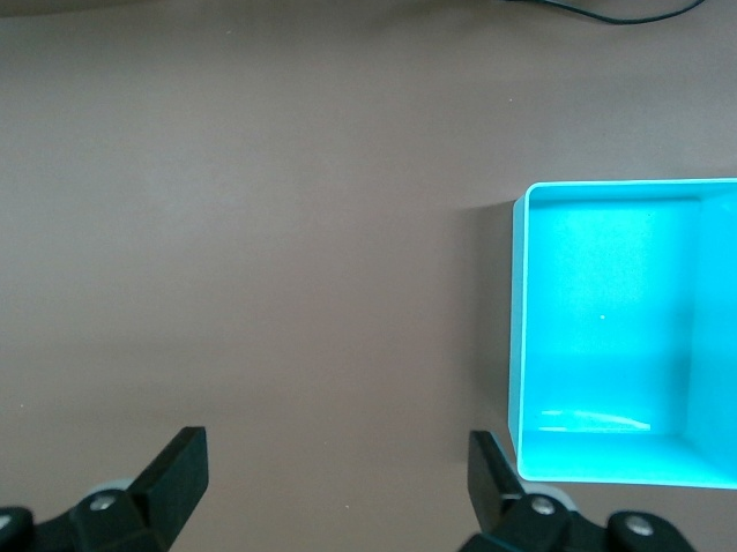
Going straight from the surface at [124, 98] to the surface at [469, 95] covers eighteen inches.
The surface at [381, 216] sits twenty-three inches from the camera.
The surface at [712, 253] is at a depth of twenty inches.
